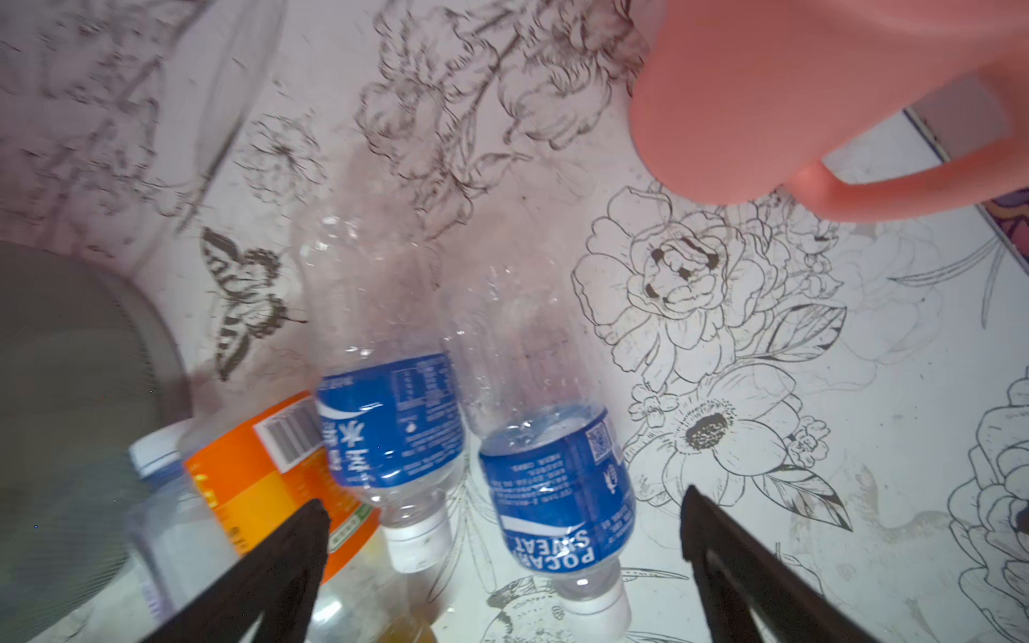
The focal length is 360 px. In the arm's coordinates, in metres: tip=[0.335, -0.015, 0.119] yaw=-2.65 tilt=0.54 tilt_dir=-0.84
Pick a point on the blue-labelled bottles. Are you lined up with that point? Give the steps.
Blue-labelled bottles: at (557, 489)
Spot straight below the gripper: (525, 458)
Error right in the picture ≈ 0.013 m
Error up in the picture ≈ -0.012 m
Picture right, in the arm's axes = (cos(yaw), sin(yaw)) = (cos(-2.65), sin(-2.65)) = (-0.882, -0.472)
Picture up, in the arm's axes = (-sin(yaw), cos(yaw)) = (0.472, -0.882)
Move = error right × picture right + error up × picture up = 0.013 × (-0.882, -0.472) + (-0.012) × (0.472, -0.882) = (-0.017, 0.004) m
Target = tip + move = (0.335, -0.015) + (-0.017, 0.004) = (0.318, -0.011) m
Length of the move = √((-0.017)² + 0.004²) = 0.017 m
Lined up (within 0.02 m)? 0.017 < 0.02, so yes
